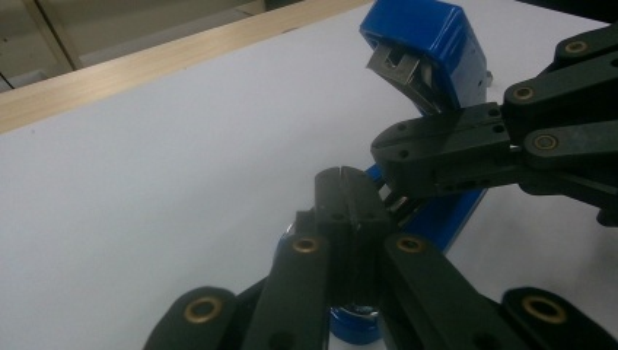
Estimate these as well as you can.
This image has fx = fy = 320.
the surface at x=60, y=274 depth value ... 5 in.
the surface at x=89, y=45 depth value ... 45 in.
the surface at x=8, y=251 depth value ... 6 in.
the surface at x=509, y=165 depth value ... 4 in.
the surface at x=191, y=140 depth value ... 8 in.
the surface at x=343, y=130 depth value ... 8 in.
